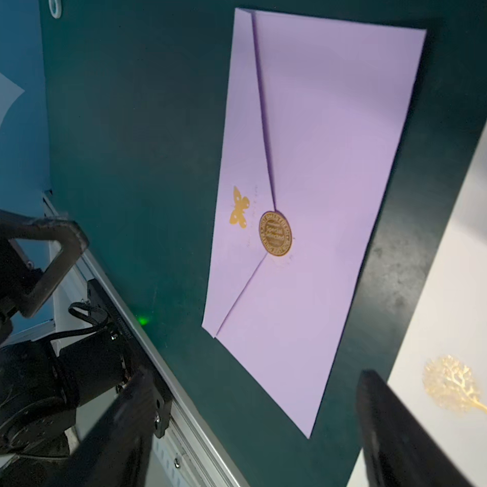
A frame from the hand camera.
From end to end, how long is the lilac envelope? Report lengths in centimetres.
21.8
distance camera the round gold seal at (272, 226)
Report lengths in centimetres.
20.5
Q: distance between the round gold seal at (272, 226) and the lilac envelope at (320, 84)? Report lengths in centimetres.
8.0
